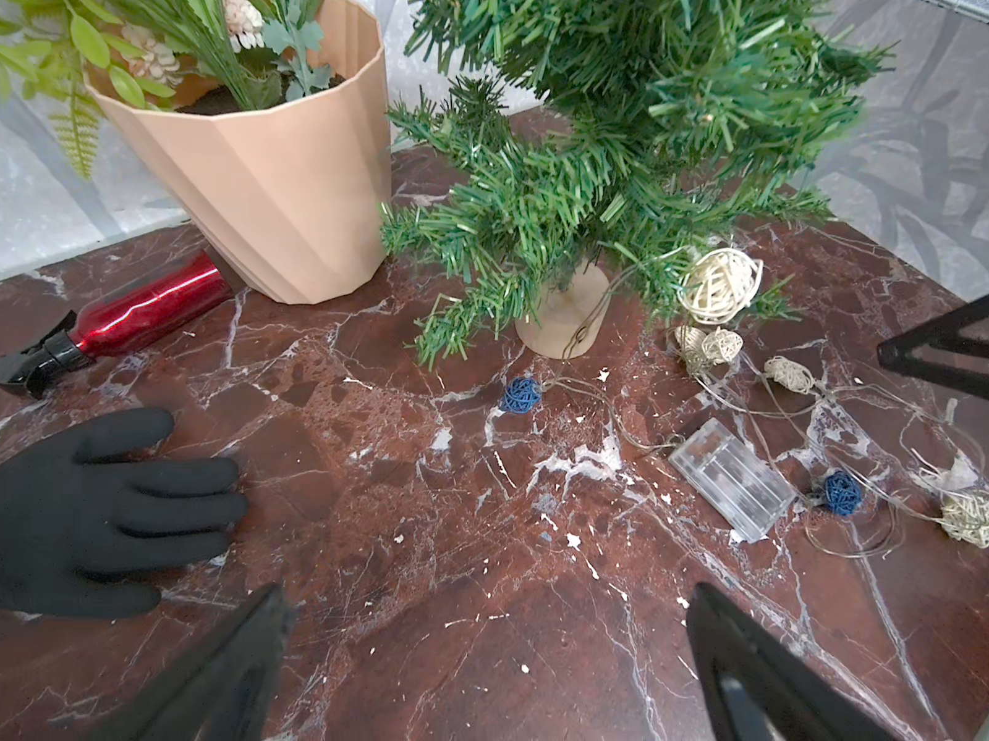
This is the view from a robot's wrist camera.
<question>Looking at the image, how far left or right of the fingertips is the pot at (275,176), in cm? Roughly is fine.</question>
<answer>14cm left</answer>
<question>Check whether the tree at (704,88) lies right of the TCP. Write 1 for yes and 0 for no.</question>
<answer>1</answer>
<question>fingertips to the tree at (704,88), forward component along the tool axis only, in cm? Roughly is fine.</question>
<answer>11cm</answer>
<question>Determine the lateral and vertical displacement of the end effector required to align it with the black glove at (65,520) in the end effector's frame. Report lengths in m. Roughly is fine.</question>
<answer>0.27m left; 0.12m down</answer>
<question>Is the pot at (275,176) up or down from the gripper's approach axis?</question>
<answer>up</answer>
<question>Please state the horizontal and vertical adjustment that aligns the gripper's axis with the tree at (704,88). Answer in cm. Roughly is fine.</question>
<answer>8cm right; 10cm up</answer>
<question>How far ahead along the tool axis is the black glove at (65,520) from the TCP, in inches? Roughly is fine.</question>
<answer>5in</answer>
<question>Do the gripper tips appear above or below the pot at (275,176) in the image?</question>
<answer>below</answer>
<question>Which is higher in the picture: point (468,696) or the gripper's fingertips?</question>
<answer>the gripper's fingertips</answer>
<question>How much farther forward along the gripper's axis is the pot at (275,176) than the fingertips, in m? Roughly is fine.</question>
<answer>0.24m</answer>
